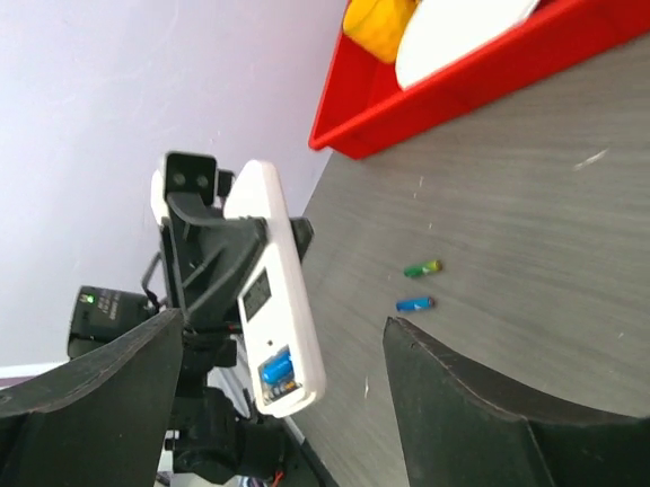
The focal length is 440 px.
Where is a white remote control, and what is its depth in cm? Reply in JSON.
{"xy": [278, 321], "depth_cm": 21.1}
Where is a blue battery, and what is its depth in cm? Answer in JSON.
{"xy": [280, 366], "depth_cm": 20.9}
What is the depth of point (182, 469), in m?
0.46
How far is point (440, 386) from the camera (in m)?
0.10
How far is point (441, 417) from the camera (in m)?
0.09
